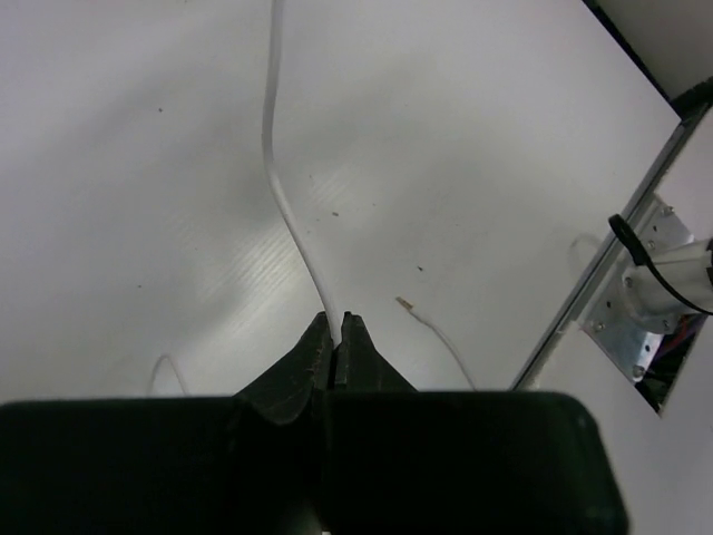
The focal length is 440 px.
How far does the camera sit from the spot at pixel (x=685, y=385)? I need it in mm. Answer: Approximately 442 mm
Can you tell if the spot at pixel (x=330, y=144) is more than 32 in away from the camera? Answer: Nope
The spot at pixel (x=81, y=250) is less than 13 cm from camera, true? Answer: Nope
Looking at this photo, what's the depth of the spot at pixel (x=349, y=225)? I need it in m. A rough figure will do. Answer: Approximately 0.35 m
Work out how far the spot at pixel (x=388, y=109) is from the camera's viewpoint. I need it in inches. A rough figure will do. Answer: Approximately 15 in
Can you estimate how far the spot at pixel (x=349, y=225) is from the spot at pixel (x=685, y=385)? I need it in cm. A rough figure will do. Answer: Approximately 39 cm
